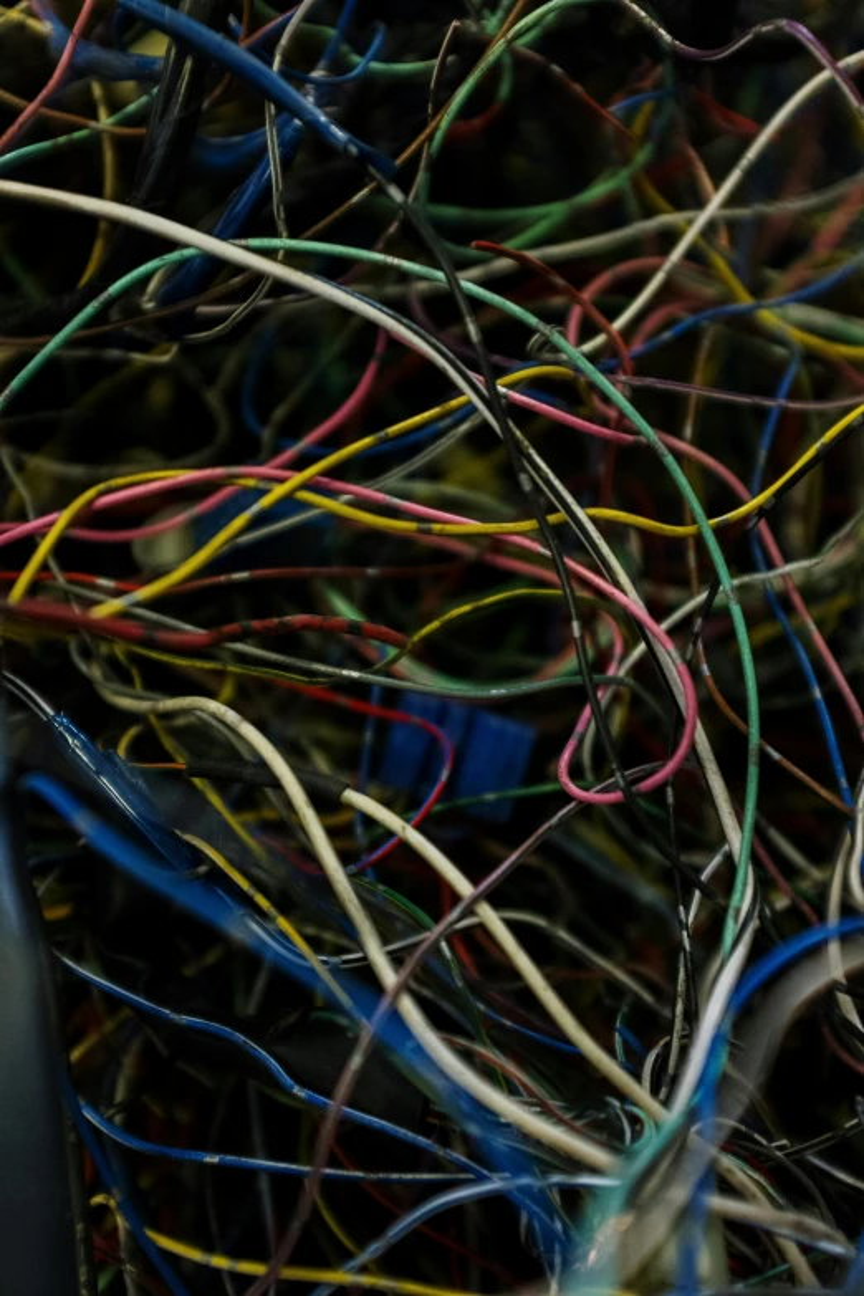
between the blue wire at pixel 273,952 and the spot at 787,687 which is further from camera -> The spot at 787,687 sits farther back.
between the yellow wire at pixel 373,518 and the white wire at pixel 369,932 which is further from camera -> The yellow wire sits farther back.
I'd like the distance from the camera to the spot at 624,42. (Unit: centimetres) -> It's about 31.3 centimetres away.
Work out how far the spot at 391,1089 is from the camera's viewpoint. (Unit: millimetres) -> The depth is 240 millimetres.
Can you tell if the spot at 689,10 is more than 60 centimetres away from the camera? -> No
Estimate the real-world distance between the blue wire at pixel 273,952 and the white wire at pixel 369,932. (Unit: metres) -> Roughly 0.033 metres in a straight line.
